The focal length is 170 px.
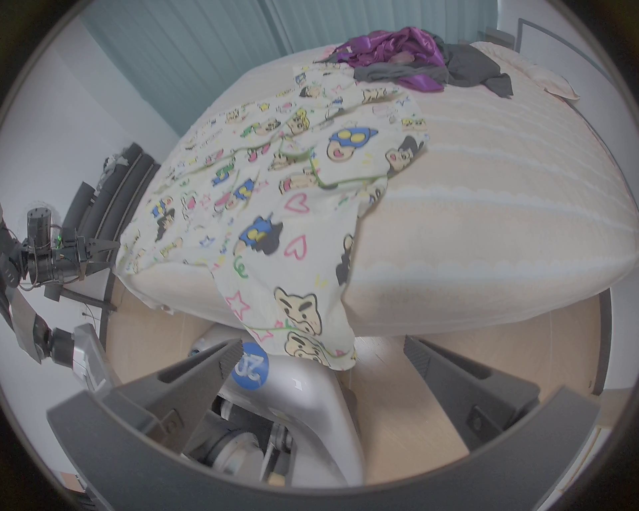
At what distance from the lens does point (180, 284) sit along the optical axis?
0.656ft

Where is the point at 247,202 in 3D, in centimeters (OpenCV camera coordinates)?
(-8.4, -6.2, 18.9)

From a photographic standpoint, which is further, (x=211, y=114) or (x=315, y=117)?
(x=211, y=114)

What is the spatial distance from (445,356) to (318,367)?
291mm

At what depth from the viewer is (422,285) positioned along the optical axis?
0.129 meters

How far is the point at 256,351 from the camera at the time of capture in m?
0.308

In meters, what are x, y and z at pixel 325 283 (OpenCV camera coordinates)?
(0.005, 0.020, 0.124)

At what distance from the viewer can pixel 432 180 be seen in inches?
5.85

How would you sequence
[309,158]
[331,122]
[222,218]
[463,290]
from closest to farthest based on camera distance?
[463,290]
[309,158]
[222,218]
[331,122]

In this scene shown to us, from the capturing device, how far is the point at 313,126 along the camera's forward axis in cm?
22.7

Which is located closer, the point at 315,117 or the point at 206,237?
the point at 206,237

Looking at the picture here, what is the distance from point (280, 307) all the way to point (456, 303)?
0.156 m

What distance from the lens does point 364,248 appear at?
0.472 feet

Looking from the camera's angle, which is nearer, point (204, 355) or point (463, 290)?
point (204, 355)

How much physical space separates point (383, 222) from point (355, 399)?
45.9cm

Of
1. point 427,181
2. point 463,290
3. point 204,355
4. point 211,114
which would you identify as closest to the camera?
point 204,355

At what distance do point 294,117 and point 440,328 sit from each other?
0.349m

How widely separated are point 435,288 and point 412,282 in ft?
0.071

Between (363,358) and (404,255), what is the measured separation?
0.470 metres

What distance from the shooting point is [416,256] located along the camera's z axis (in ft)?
0.433

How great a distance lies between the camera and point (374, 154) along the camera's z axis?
5.85 inches

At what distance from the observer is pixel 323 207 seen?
0.148 meters

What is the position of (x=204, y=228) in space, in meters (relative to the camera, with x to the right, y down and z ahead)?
(-0.152, -0.036, 0.201)
